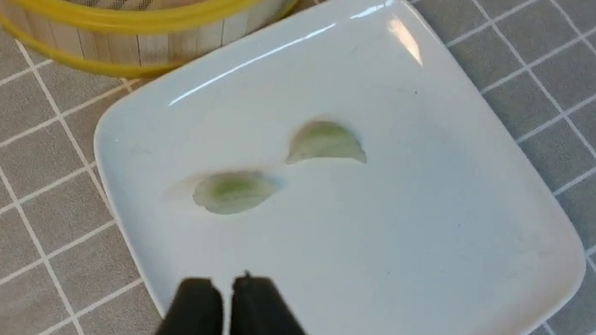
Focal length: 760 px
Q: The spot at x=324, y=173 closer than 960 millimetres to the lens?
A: yes
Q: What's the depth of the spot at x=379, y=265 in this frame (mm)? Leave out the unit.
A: 465
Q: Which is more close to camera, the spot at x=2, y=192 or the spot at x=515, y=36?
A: spot at x=2, y=192
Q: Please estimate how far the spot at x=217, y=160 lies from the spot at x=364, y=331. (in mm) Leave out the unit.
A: 133
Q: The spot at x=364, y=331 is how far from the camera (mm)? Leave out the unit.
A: 450
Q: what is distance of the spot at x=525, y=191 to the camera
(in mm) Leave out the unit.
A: 484
